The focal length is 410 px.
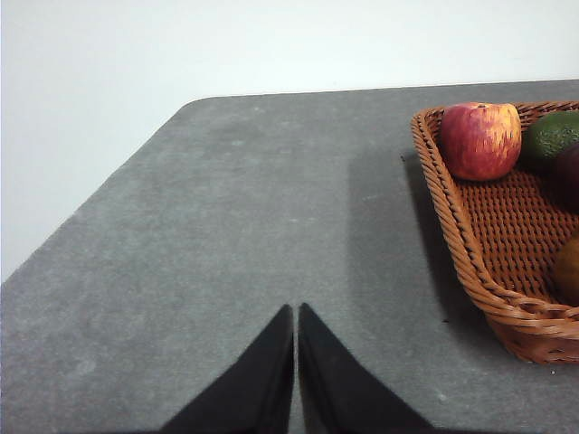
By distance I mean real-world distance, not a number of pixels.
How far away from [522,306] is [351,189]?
23.9 centimetres

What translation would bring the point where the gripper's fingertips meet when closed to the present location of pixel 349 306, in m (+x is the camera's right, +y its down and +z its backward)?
(0.036, 0.032, -0.160)

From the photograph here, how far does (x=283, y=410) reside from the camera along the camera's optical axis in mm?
100

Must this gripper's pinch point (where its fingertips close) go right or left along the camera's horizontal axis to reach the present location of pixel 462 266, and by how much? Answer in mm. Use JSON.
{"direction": "right", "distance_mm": 89}

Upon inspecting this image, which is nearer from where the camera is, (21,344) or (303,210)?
(21,344)

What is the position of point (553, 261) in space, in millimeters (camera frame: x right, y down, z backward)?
(180, 31, -290)

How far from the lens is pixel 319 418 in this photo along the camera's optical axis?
0.280 feet

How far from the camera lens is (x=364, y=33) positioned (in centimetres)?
65.9

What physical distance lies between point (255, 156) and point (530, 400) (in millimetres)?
376

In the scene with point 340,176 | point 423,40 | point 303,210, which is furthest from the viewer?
point 423,40

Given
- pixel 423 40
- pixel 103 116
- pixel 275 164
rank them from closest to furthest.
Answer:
pixel 275 164 → pixel 423 40 → pixel 103 116

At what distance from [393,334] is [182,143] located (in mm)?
416

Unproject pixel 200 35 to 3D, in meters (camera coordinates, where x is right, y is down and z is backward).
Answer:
(-0.157, -0.299, -0.677)

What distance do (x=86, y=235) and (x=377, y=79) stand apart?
0.520m

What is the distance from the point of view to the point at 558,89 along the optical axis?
627 mm

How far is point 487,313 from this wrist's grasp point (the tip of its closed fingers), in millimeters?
122

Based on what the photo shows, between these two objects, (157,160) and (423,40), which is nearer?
(157,160)

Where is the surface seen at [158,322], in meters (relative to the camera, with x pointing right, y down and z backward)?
(-0.095, 0.072, -0.284)

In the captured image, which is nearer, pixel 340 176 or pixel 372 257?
pixel 372 257

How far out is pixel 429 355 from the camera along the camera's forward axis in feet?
0.806

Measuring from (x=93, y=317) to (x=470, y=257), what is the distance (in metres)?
0.253

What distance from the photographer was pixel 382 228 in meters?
0.357

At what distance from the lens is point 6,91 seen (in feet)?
2.433

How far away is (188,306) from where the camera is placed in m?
0.295

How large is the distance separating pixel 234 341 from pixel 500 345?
0.535ft

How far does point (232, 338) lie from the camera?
26.7 centimetres

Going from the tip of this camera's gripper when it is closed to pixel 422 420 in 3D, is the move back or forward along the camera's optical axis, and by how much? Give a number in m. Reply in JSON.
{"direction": "back", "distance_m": 0.054}
